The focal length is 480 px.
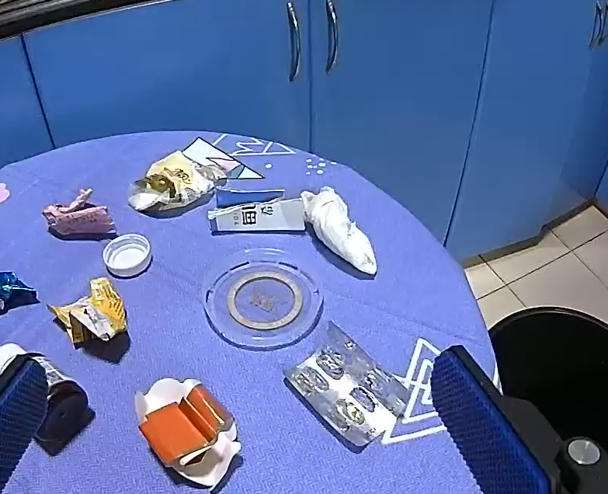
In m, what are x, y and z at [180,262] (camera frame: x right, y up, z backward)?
(-0.099, -0.013, -0.377)

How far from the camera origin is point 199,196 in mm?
426

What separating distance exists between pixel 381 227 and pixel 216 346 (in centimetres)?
18.2

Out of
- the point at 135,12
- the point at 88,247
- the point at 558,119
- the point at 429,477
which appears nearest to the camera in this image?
the point at 429,477

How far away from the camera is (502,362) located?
0.47m

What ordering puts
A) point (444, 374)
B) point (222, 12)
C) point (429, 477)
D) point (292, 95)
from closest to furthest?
1. point (444, 374)
2. point (429, 477)
3. point (222, 12)
4. point (292, 95)

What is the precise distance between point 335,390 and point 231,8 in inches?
18.26

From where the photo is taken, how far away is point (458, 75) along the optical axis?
772mm

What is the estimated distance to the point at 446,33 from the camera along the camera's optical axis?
0.70 meters

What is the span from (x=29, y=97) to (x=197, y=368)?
415 mm

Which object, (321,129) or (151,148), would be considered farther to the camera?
(321,129)

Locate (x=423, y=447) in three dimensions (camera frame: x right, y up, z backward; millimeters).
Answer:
(76, -122, -269)

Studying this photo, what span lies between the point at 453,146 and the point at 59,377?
814mm

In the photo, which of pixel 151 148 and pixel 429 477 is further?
pixel 151 148

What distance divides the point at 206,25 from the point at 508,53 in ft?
1.88

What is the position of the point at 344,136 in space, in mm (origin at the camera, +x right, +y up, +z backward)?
(67, 176, -749)

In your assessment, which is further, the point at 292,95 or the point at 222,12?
the point at 292,95

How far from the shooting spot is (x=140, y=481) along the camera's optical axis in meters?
0.24

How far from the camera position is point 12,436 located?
3.25 inches

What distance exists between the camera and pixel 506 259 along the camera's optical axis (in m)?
1.22

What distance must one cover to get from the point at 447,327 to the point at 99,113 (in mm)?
478

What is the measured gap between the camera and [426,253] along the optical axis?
0.39m

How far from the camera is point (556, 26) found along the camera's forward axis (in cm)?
78.4
